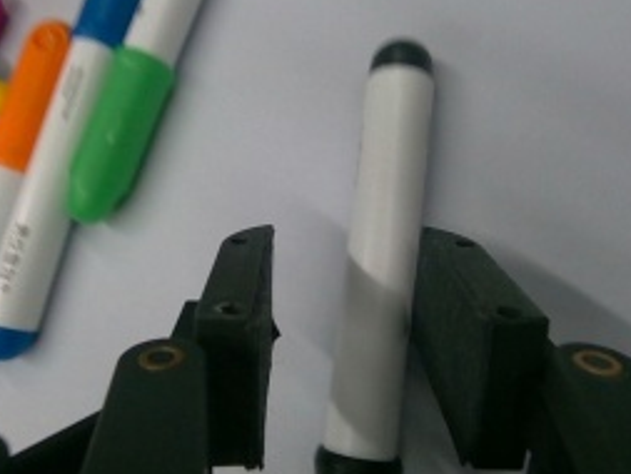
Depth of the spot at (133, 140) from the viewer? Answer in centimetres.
14.4
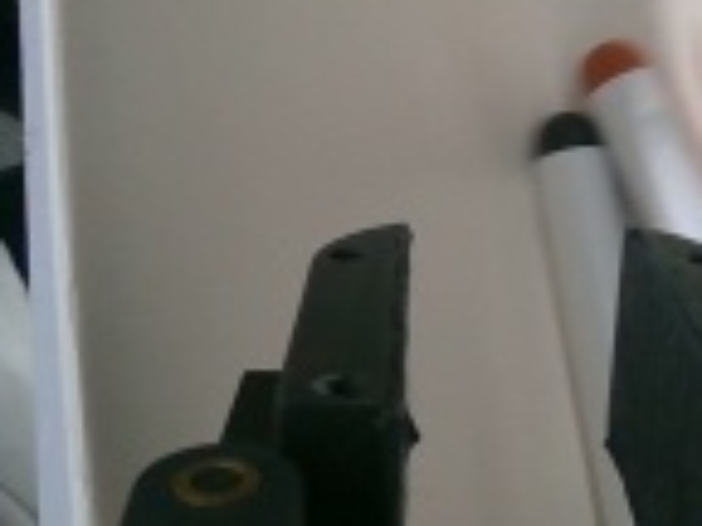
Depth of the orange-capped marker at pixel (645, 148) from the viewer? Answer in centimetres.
20.8
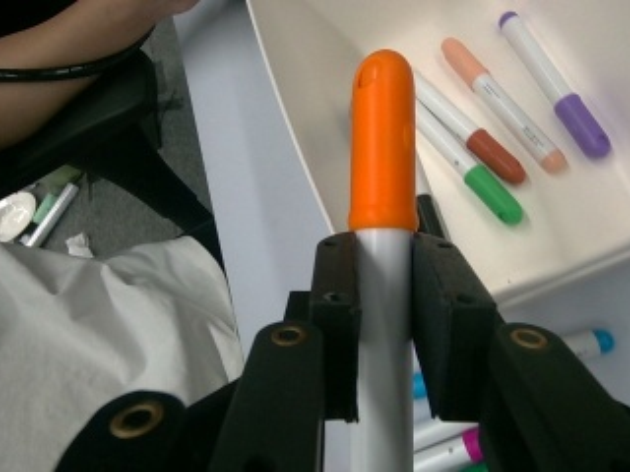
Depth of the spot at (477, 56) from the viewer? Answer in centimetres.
32.1
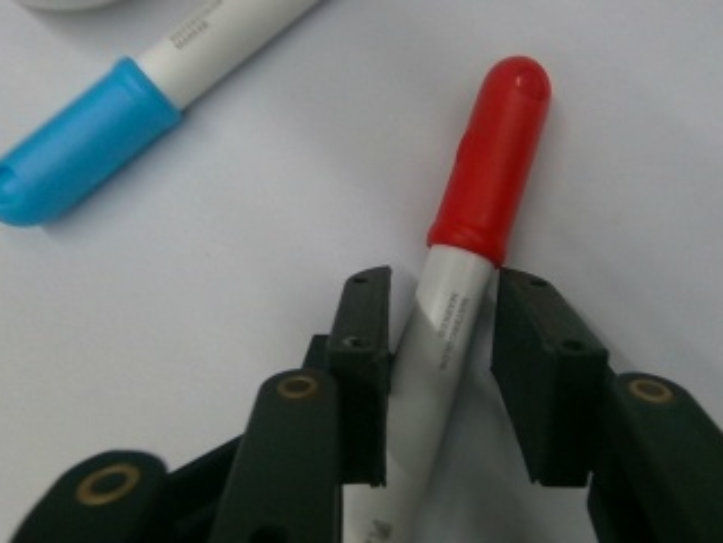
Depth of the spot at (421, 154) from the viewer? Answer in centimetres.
11.9
